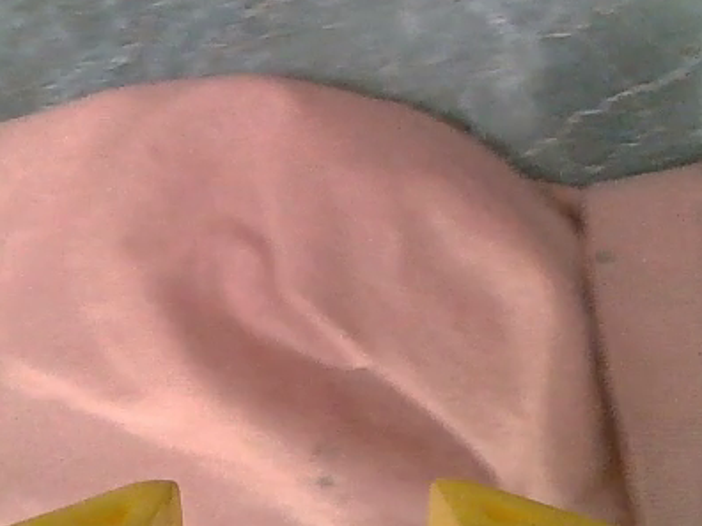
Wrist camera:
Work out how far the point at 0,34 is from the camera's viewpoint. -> 18.7 centimetres, roughly.
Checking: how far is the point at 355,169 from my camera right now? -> That's 14.7 centimetres.
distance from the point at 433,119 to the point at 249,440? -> ~8.9 centimetres
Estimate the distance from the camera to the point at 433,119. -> It's about 15.3 centimetres away.
